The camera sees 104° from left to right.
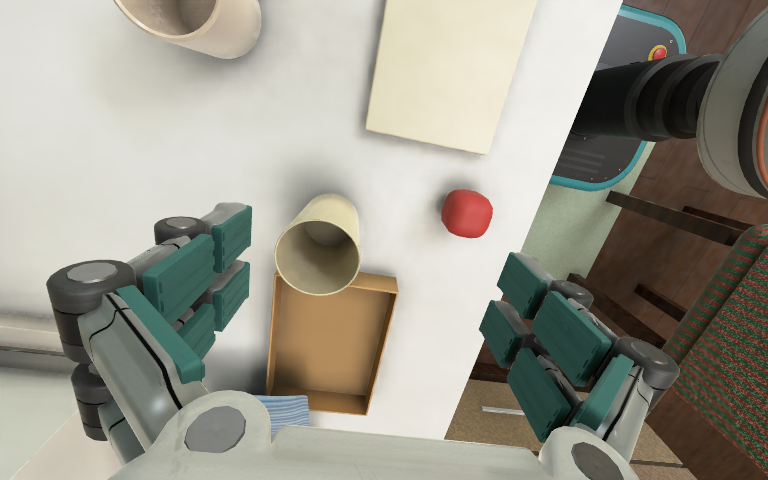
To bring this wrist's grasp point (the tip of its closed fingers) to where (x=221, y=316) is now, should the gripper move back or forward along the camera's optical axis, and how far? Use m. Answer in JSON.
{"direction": "back", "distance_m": 0.027}

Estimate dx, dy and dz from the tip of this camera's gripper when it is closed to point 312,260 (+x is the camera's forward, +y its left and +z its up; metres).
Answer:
(0.183, 0.075, -0.006)

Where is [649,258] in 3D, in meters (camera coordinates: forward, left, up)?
(1.281, -1.126, -0.078)

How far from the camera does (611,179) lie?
93.0 centimetres

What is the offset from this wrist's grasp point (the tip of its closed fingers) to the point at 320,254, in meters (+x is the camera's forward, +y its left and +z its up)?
(0.201, 0.070, 0.000)

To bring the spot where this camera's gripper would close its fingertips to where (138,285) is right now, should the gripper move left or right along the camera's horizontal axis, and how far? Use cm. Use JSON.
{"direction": "left", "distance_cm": 6.3}

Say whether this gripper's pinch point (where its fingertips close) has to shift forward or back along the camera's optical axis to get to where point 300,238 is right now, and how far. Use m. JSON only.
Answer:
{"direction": "forward", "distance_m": 0.190}

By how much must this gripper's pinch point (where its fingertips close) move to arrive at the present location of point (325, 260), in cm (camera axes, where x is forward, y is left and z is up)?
(19.1, 6.3, -0.7)

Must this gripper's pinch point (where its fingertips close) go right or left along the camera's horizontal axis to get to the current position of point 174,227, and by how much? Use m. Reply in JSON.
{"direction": "left", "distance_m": 0.064}

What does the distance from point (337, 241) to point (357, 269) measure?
0.348ft

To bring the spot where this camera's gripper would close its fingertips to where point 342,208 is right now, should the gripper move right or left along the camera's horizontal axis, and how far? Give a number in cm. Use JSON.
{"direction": "left", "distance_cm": 3.9}

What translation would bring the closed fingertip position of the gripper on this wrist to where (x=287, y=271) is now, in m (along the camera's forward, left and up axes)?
(0.135, 0.087, -0.013)

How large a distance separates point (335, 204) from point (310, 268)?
0.072m

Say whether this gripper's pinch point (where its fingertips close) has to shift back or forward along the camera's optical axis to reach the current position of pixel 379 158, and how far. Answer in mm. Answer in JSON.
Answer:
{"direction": "forward", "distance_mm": 196}

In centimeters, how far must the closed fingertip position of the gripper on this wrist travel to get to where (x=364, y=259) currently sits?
24.6

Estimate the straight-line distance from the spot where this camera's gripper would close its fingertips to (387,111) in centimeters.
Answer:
22.3

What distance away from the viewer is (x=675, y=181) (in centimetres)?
115.4

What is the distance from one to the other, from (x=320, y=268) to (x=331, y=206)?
7.0 cm

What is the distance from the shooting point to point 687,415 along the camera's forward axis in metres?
1.689

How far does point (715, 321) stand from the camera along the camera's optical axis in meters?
0.716
